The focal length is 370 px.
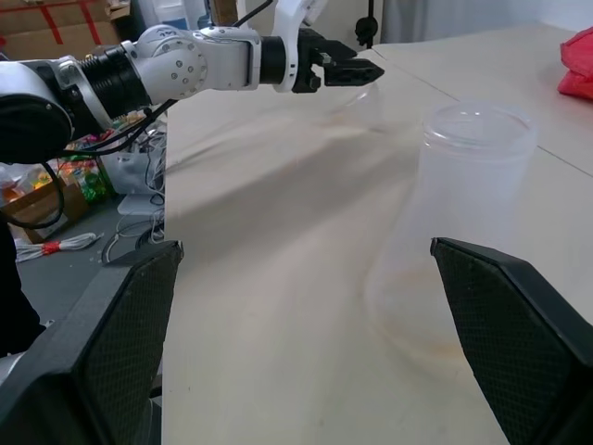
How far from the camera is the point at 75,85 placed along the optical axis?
0.986 ft

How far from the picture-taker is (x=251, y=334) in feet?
0.808

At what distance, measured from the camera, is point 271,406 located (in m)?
0.207

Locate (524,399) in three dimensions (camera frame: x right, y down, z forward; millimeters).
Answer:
(43, 33, 65)

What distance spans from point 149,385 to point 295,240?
0.245 metres

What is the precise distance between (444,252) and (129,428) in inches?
3.26

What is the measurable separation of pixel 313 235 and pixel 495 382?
248 mm

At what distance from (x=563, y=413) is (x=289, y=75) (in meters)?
0.386

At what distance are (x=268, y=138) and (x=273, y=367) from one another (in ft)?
1.031

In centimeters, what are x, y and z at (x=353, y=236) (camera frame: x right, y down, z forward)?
(5.4, 1.4, 31.4)

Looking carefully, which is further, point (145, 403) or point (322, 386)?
point (322, 386)

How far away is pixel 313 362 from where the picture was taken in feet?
0.742

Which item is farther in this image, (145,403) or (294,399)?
(294,399)

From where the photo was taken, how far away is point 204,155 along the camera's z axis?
0.450 m

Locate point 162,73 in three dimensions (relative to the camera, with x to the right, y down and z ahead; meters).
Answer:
(-0.115, -0.132, 0.329)

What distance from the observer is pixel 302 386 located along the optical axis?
0.703 feet

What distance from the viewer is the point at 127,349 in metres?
0.066

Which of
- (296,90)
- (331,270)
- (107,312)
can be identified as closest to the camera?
(107,312)

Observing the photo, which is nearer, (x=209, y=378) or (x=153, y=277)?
(x=153, y=277)

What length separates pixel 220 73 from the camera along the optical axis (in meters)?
0.369

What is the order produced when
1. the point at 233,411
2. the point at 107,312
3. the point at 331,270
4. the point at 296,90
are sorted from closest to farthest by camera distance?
the point at 107,312 → the point at 233,411 → the point at 331,270 → the point at 296,90

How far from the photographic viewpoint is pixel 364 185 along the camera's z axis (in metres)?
0.373

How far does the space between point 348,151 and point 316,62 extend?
10.4 centimetres
